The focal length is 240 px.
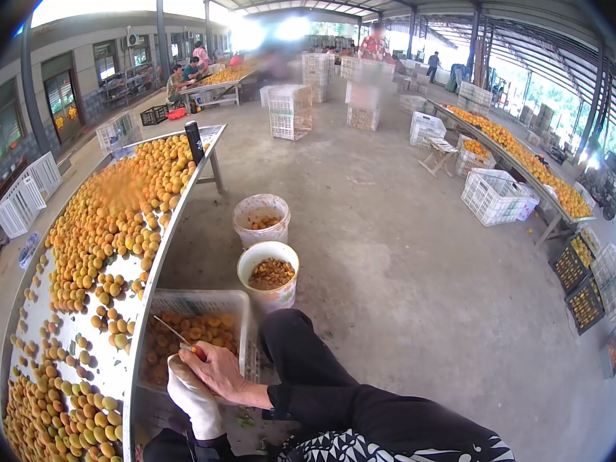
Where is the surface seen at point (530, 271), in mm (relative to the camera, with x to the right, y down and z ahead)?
(1439, 228, 1012)

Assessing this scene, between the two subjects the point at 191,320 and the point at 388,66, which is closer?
the point at 191,320

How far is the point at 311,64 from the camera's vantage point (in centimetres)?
262.8

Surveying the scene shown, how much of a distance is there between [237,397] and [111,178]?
1.426 m

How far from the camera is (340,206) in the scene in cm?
146.6

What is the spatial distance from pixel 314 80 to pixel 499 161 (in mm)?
2682

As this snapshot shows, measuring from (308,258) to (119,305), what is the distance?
88.5 cm

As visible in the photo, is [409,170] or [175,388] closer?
[175,388]

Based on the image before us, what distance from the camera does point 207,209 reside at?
1.467 meters

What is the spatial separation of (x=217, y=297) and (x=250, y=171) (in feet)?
4.041

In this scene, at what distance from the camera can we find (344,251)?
1.209m

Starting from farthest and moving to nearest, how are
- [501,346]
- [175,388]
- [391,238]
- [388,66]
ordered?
1. [388,66]
2. [391,238]
3. [501,346]
4. [175,388]

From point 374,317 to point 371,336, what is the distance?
94 mm

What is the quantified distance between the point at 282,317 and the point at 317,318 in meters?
0.514

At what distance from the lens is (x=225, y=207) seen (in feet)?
4.786

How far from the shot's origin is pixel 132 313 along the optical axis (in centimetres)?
51.4

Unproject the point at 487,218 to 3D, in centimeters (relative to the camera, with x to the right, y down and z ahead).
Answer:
(122.5, -10.6, 128.5)

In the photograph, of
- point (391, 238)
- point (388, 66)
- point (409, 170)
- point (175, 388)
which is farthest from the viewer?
point (388, 66)

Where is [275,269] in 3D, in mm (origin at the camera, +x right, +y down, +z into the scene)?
(-131, 153, 940)

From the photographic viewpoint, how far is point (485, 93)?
2.376 meters

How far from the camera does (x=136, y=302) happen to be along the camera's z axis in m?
0.535

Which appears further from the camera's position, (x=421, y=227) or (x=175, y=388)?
(x=421, y=227)

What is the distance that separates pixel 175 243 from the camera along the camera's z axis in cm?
131.4
